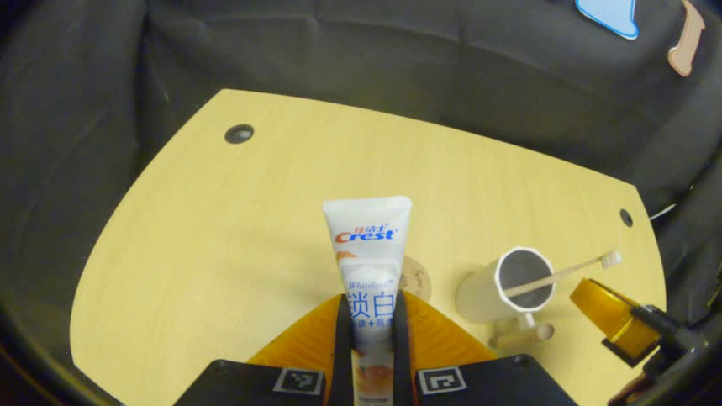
Need the farther of the toothpaste at pixel (367, 269) and the table at pixel (229, 243) from the camera. Answer in a sentence.
Answer: In this photo, of the toothpaste at pixel (367, 269) and the table at pixel (229, 243), the more distant one is the table.
Kindly provide the distance between the point at (488, 56) and the point at (348, 64). Answer in a sentence.
Answer: Taking depth into account, the point at (488, 56) and the point at (348, 64) are 316 mm apart.
How much more depth does the point at (348, 64) have than the point at (488, 56)? Answer in a sentence.
Answer: Depth-wise, the point at (348, 64) exceeds the point at (488, 56) by 82 mm.
Figure out whether the point at (455, 275) or the point at (409, 50) is nearer the camera. Answer in a sentence.
Answer: Looking at the point at (409, 50) and the point at (455, 275), the camera sits closer to the point at (455, 275).
